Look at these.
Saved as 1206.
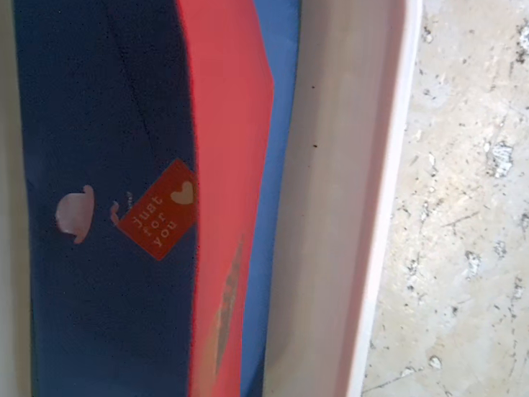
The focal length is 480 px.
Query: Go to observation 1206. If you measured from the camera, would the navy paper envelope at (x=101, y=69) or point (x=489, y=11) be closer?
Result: navy paper envelope at (x=101, y=69)
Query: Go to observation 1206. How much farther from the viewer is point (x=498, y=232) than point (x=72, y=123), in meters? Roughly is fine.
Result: 0.09
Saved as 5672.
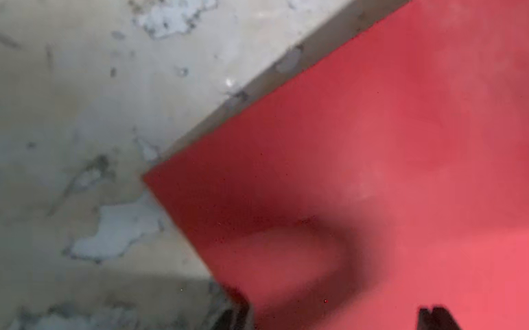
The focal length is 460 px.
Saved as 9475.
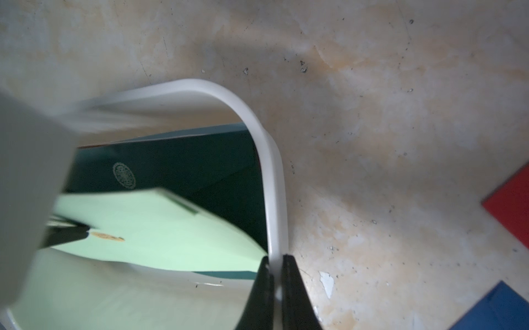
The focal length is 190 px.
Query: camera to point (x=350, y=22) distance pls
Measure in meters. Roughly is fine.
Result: 0.16
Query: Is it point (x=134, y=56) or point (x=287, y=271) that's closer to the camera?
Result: point (x=287, y=271)
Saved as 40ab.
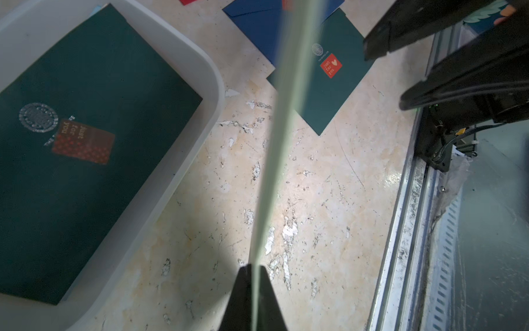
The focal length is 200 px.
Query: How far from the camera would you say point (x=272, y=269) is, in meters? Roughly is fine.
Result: 0.23
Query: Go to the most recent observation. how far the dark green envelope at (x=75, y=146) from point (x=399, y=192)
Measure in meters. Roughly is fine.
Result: 0.41
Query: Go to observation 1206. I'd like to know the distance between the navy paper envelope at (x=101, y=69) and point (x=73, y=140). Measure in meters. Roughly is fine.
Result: 0.03
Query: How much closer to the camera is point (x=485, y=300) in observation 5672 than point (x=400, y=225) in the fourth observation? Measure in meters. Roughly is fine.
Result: 0.19
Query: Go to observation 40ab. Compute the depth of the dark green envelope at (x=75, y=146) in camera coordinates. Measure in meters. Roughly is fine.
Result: 0.15
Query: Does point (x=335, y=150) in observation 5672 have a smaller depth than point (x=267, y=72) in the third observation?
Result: yep
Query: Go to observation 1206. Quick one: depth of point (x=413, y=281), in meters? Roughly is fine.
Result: 0.27
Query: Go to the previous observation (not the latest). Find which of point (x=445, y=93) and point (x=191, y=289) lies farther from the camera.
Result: point (x=191, y=289)
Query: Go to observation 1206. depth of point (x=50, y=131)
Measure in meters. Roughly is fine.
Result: 0.16
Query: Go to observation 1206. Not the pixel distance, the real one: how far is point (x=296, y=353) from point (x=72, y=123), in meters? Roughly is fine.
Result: 0.17
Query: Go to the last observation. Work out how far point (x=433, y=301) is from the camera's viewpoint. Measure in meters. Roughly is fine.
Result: 0.30
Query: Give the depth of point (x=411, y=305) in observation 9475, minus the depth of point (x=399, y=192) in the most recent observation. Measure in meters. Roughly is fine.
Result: -0.18
